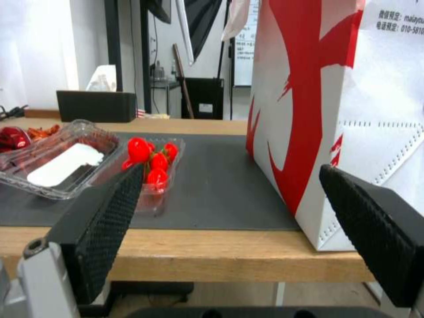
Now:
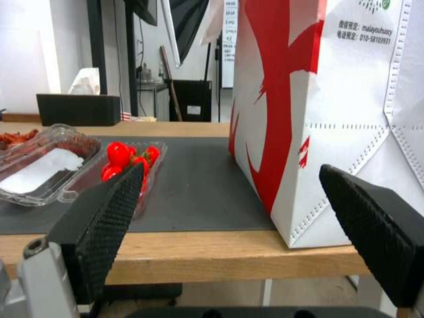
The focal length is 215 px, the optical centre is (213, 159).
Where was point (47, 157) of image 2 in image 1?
[69, 152]
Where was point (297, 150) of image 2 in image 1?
[329, 149]
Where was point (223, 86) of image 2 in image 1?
[236, 84]
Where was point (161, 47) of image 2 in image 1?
[174, 45]
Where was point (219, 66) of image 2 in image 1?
[232, 63]
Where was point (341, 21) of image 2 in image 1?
[382, 11]
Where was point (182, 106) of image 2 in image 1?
[194, 104]
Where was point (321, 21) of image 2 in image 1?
[360, 11]
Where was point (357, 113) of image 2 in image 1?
[395, 110]
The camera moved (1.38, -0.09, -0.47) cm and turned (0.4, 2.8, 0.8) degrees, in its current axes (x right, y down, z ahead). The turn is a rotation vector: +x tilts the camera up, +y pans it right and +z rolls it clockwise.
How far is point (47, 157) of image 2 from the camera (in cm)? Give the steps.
In image 1: (69, 152)
Lens distortion: small
Corrected for the turn = (69, 152) rotated by (-0.4, -2.8, -0.8) degrees = (53, 155)
Parallax in x = 53 - 47 = 6 px, too small to triangulate
Estimated depth: about 33.1 cm
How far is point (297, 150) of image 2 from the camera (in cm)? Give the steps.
In image 1: (329, 149)
Lens distortion: small
Corrected for the turn = (329, 149) rotated by (-0.4, -2.8, -0.8) degrees = (316, 149)
Parallax in x = 316 - 297 = 19 px
Pixels from centre = 316 - 213 = 103 px
Depth = (focal length * move right - pixels from centre * move ahead) / parallax = (215 * 1.38 - 103 * (-0.47)) / 19 = (296.7 - (-48.41)) / 19 = 345.11 / 19 = 18.2 cm
